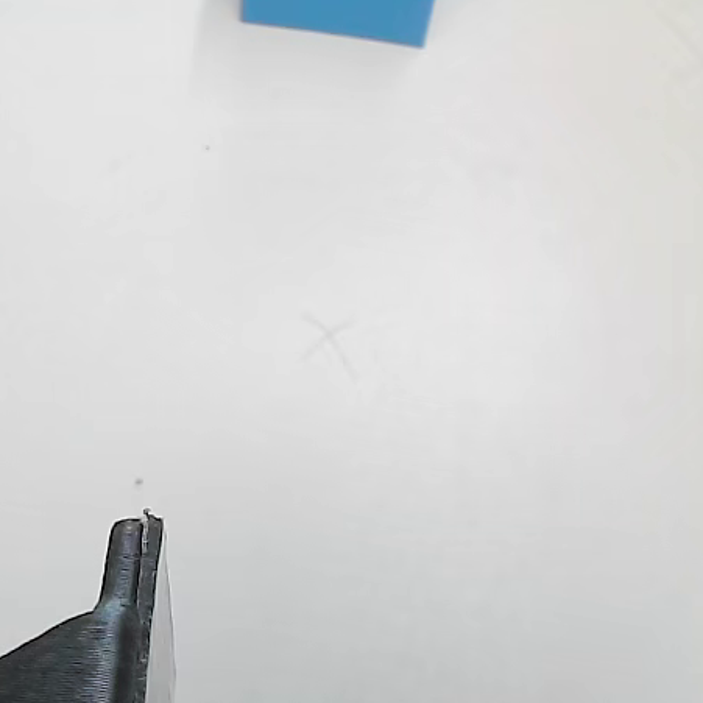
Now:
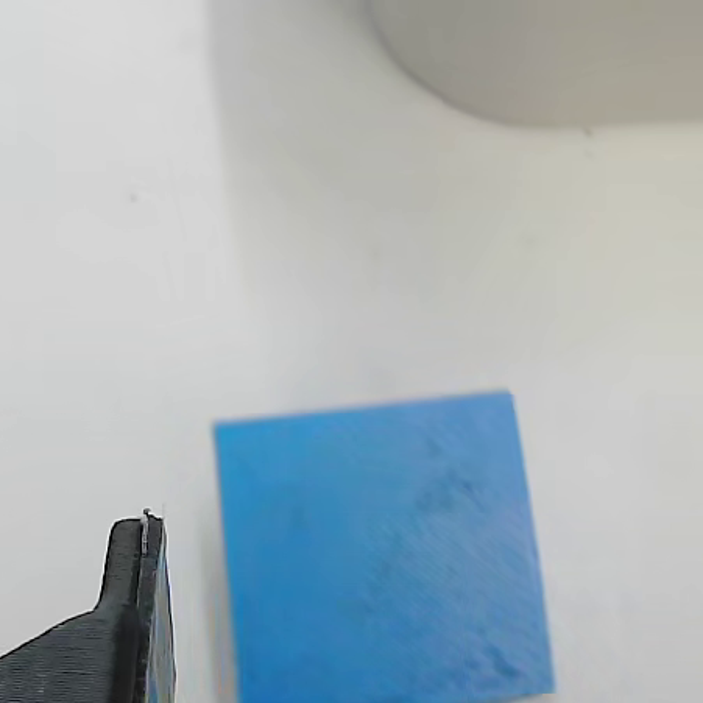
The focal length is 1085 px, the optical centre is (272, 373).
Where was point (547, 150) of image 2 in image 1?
out of view
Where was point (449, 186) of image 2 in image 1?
out of view
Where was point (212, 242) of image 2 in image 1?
out of view
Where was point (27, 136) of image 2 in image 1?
out of view
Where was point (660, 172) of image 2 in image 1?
out of view
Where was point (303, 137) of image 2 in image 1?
out of view
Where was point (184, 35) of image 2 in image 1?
out of view
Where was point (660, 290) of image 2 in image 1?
out of view
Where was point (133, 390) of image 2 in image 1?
out of view
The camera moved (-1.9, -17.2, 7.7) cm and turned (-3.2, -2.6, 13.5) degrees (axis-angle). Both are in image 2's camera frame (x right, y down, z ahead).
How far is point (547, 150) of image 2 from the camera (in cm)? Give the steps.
In image 1: out of view, so can't triangulate
Depth ≈ 22.9 cm
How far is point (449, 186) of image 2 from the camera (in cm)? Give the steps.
In image 1: out of view, so can't triangulate
Depth ≈ 22.7 cm
